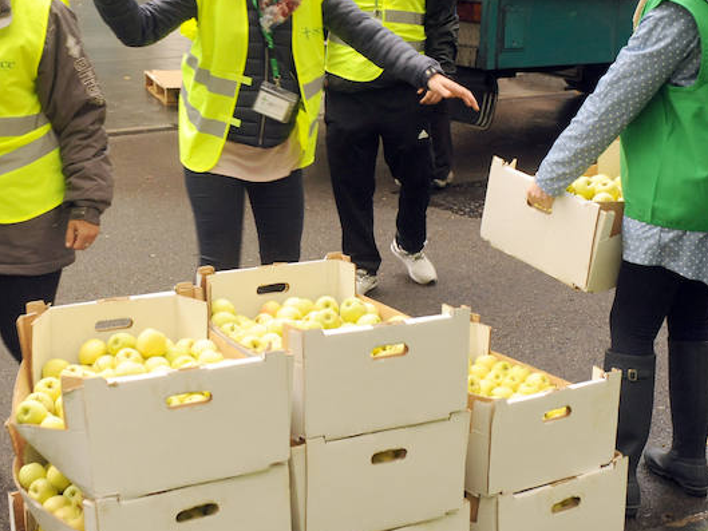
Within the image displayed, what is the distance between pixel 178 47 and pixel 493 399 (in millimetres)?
12361

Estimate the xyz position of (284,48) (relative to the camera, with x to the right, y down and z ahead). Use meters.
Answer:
(-0.24, -0.76, 4.28)

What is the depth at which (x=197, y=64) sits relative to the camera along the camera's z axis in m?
4.32

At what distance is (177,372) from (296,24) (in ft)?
6.02

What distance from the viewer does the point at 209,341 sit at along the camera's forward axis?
332 centimetres

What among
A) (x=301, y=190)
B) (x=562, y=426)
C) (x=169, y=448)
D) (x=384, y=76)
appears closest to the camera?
(x=169, y=448)

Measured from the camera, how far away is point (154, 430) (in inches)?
110

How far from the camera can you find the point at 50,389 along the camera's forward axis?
10.5ft

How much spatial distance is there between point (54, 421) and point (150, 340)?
45 centimetres

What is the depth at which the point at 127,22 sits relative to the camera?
4001 millimetres

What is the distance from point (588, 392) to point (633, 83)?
88cm

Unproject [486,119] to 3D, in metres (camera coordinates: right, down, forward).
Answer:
(0.94, -1.04, 8.66)

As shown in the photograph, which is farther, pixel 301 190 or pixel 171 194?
pixel 171 194

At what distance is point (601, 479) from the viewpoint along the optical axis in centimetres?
360

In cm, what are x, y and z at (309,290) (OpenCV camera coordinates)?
(-14, 8, 388)

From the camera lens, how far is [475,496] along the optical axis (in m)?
3.43

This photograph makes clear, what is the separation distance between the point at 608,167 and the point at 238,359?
1.92 meters

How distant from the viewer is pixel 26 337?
10.9 ft

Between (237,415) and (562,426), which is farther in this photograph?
(562,426)

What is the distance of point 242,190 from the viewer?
174 inches

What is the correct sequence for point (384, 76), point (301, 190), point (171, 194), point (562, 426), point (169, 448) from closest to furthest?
point (169, 448), point (562, 426), point (301, 190), point (384, 76), point (171, 194)

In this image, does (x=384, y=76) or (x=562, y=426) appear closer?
(x=562, y=426)

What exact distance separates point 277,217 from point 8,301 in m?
1.15
